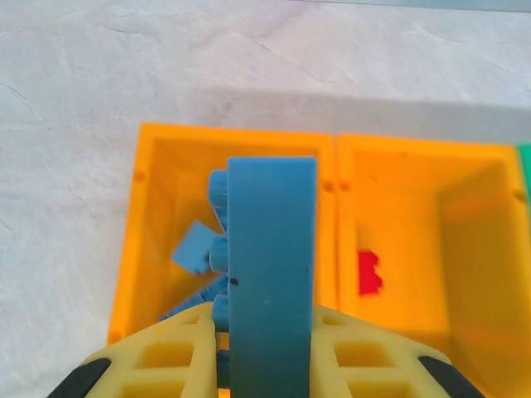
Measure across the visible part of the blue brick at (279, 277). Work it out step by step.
True size ≈ 1.8 cm
Endpoints: (228, 277), (313, 277)
Size in pixels = 313 − 228 = 85 px
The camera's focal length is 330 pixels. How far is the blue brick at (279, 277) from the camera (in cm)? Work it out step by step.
Distance = focal length × true size / size in pixels = 330 × 1.8 / 85 = 7.0 cm
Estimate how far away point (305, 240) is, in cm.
6.6
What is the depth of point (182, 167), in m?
0.233
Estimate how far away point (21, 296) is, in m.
0.242
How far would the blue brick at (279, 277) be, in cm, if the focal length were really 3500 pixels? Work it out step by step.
Distance = focal length × true size / size in pixels = 3500 × 1.8 / 85 = 74.1 cm
